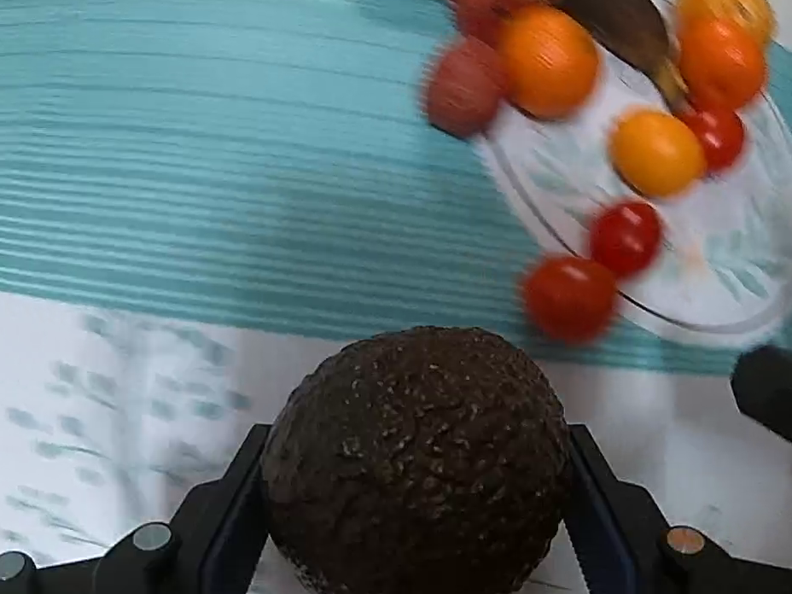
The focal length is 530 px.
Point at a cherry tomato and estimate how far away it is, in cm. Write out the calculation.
Location: (568, 292)
Opposite edges: (568, 255), (568, 342)
Size in pixels = 342 - 255 = 87 px
Real size ≈ 2.5 cm
Depth = focal length * real size / size in pixels = 530 * 2.5 / 87 = 15.2 cm
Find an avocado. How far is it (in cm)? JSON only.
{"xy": [416, 477], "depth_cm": 7.7}
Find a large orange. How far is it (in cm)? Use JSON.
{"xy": [550, 57], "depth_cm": 15.4}
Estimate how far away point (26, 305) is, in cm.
12.8
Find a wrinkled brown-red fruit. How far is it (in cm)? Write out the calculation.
Location: (464, 88)
Opposite edges: (430, 69), (499, 105)
Size in pixels = sqrt((499 - 430)^2 + (105 - 69)^2) = 78 px
Real size ≈ 2.4 cm
Depth = focal length * real size / size in pixels = 530 * 2.4 / 78 = 16.3 cm
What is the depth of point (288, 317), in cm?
14.5
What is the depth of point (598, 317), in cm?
14.5
